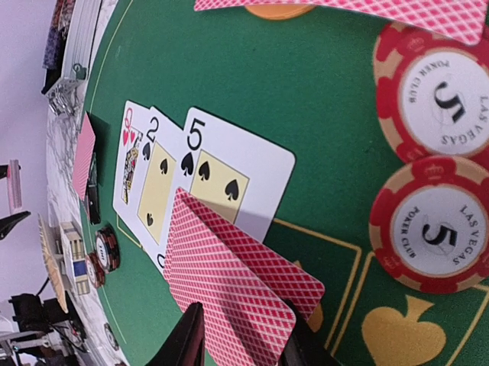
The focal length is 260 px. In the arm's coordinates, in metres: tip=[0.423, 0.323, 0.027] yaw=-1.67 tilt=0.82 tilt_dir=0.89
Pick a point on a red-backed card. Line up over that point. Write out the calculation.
Red-backed card: at (250, 323)
Spot straight below the gripper: (241, 314)
Offset right in the image ~ 0.006 m
Offset up in the image ~ -0.001 m
Image right, in the arm's axes = (cos(yaw), sin(yaw)) = (cos(-1.67), sin(-1.67)) = (-0.099, -0.995)
Image up, in the arm's axes = (-sin(yaw), cos(yaw)) = (0.995, -0.099)
Move = offset right * image right + offset up * image up = 0.006 * (-0.099, -0.995) + (-0.001) * (0.995, -0.099) = (-0.002, -0.006) m
New position = tip + move = (0.423, 0.323) + (-0.002, -0.006) = (0.421, 0.317) m
Length of the move = sqrt((-0.002)**2 + (-0.006)**2) = 0.006 m
Lined up to begin with (within 0.02 m)? 0.006 < 0.02, so yes
